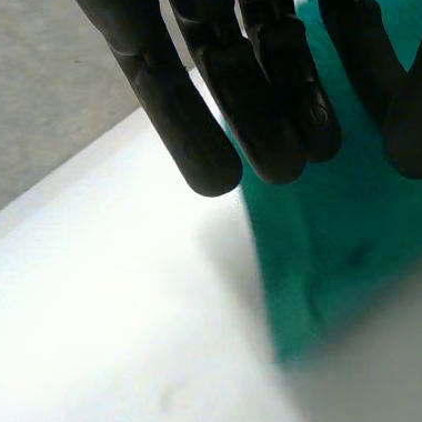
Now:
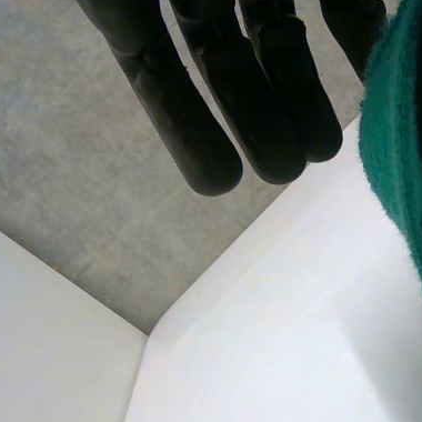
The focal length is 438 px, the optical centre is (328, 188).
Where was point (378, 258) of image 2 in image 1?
[12, 337]
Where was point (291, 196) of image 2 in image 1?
[11, 211]
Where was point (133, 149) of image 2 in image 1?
out of view
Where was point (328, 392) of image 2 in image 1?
out of view
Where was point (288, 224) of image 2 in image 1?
out of view
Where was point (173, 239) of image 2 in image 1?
out of view
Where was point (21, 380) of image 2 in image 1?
out of view
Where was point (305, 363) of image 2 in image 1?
out of view
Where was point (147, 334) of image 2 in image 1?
out of view
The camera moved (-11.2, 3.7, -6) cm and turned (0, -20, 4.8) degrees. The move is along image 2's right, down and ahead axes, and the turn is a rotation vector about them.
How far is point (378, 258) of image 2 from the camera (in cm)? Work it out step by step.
Match in image 1: (12, 337)
Lens distortion: too large to triangulate
Estimated depth: about 33.7 cm
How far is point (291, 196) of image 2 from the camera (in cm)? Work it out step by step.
Match in image 1: (11, 211)
Lens distortion: too large to triangulate
Estimated depth: about 64.1 cm
